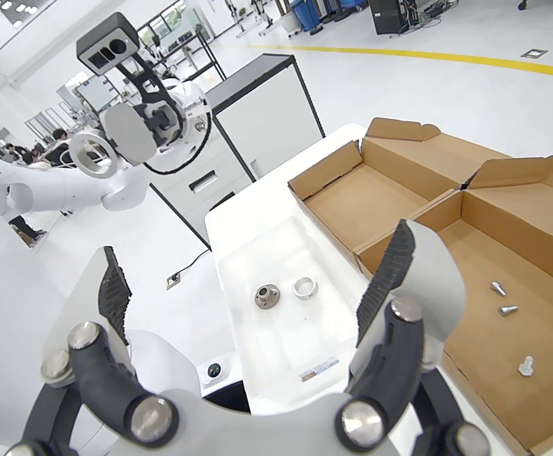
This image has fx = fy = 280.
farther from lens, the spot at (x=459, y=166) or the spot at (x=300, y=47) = The spot at (x=300, y=47).
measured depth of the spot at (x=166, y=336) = 1.716 m.
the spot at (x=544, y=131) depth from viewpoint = 1.468 m.
